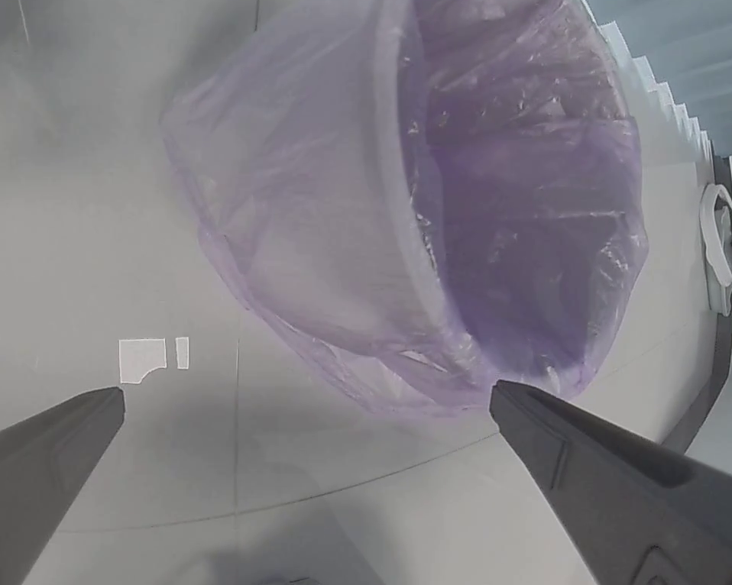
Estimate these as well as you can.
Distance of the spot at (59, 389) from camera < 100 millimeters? nope
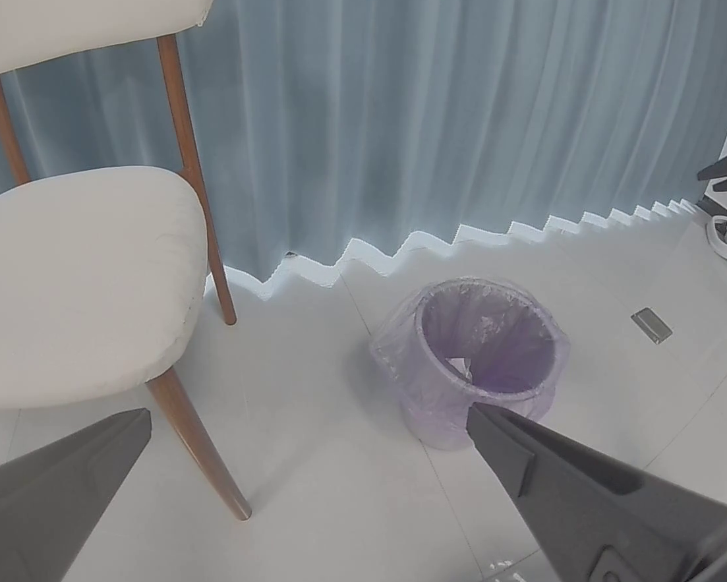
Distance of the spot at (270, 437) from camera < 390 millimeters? nope
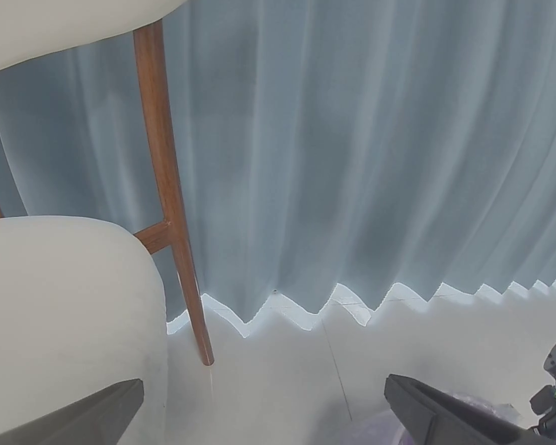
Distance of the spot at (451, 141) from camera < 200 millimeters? nope
